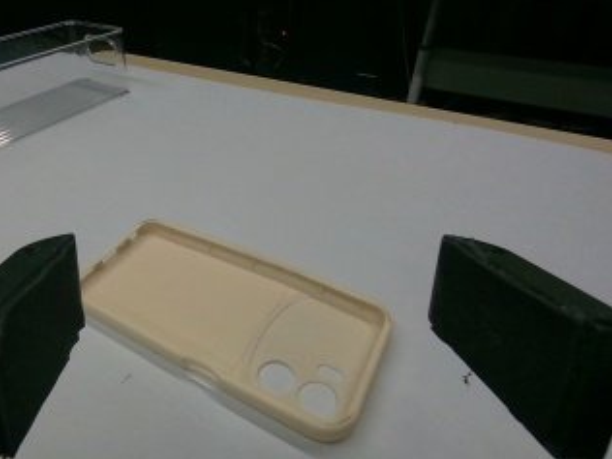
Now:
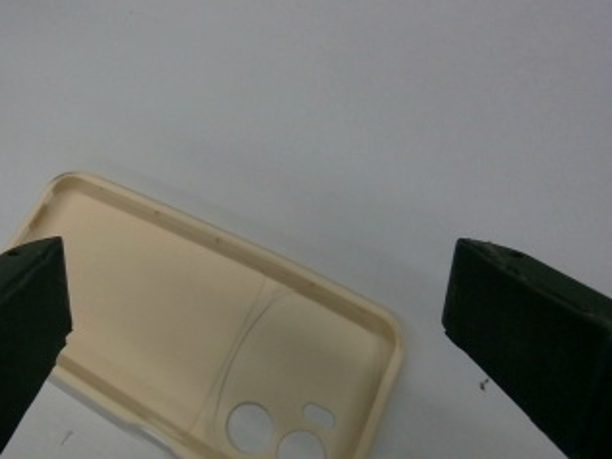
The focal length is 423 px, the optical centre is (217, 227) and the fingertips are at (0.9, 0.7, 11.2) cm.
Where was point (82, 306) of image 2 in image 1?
[151, 299]
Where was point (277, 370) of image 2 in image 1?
[297, 343]
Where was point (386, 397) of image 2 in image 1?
[381, 362]
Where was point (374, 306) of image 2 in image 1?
[370, 300]
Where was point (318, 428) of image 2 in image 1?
[330, 381]
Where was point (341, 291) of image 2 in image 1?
[344, 292]
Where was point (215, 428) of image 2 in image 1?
[249, 377]
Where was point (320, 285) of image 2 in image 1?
[330, 287]
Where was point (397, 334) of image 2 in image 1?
[387, 315]
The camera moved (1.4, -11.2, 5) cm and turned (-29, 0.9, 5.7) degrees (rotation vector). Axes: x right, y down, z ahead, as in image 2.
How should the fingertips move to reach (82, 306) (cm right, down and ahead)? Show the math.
In image 1: (151, 299)
Lens distortion: small
Without the rotation = (151, 299) rotated by (29, -0.9, -5.7) degrees = (138, 86)
Parallax in y = 86 - 306 = -220 px
Pixels from centre = 86 - 227 = -141 px
Depth = (focal length × move down - pixels from centre × move ahead) / parallax = (423 × (-11.2) - (-141) × 5) / (-220) = (-4737.6 - (-705)) / (-220) = -4032.6 / (-220) = 18.3 cm
Right of the camera = (x - centre x) × depth / focal length = (82 - 217) × 18.3 / 423 = -5.8 cm
Down from the camera = (y - centre y) × depth / focal length = (306 - 227) × 18.3 / 423 = 3.4 cm
From the fingertips = (right, down, depth) - fingertips = (-5.8, 3.4, 18.3) - (0.9, 0.7, 11.2) = (-6.7, 2.7, 7.1) cm
Between the fingers? no
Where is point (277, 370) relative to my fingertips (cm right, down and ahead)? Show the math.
In image 1: (297, 343)
Lens distortion: small
Without the rotation = (297, 343) rotated by (29, -0.9, -5.7) degrees = (290, 116)
Parallax in y = 116 - 370 = -254 px
Pixels from centre = 116 - 227 = -111 px
Depth = (focal length × move down - pixels from centre × move ahead) / parallax = (423 × (-11.2) - (-111) × 5) / (-254) = (-4737.6 - (-555)) / (-254) = -4182.6 / (-254) = 16.5 cm
Right of the camera = (x - centre x) × depth / focal length = (277 - 217) × 16.5 / 423 = 2.3 cm
Down from the camera = (y - centre y) × depth / focal length = (370 - 227) × 16.5 / 423 = 5.6 cm
From the fingertips = (right, down, depth) - fingertips = (2.3, 5.6, 16.5) - (0.9, 0.7, 11.2) = (1.4, 4.9, 5.3) cm
Between the fingers? no
